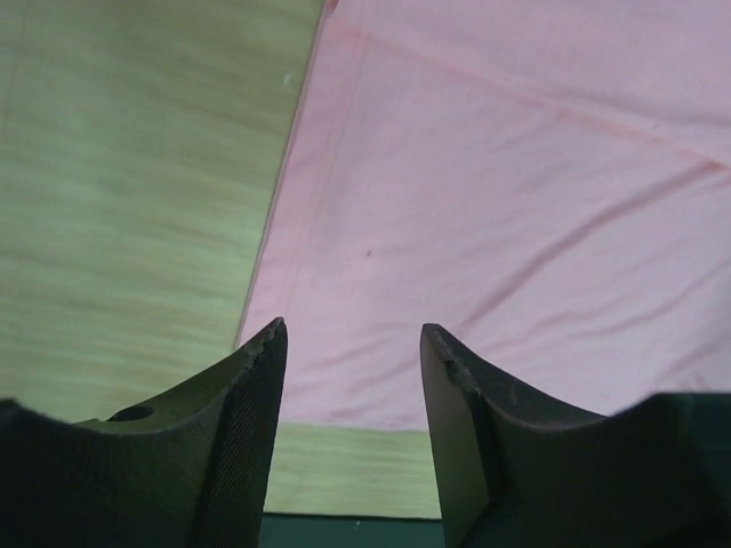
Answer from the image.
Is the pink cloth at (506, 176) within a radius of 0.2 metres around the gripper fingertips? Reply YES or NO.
YES
